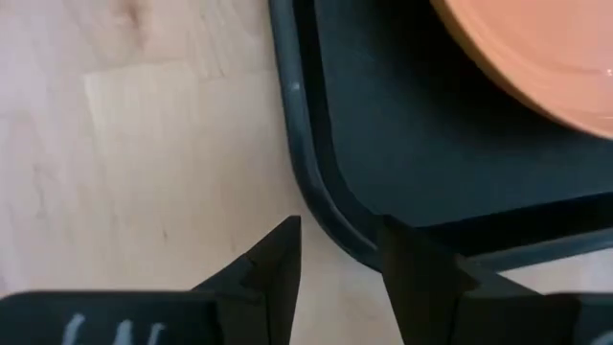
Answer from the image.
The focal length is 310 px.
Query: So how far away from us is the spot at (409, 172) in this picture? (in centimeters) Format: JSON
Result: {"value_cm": 15.2}
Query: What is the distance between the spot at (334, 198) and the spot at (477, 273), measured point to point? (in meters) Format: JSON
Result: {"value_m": 0.081}
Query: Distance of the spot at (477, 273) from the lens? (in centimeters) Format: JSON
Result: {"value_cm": 6.5}
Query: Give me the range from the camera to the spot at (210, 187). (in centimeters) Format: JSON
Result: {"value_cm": 13.9}
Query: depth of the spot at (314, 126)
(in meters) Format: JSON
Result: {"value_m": 0.143}
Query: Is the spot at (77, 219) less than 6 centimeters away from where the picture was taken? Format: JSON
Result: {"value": false}
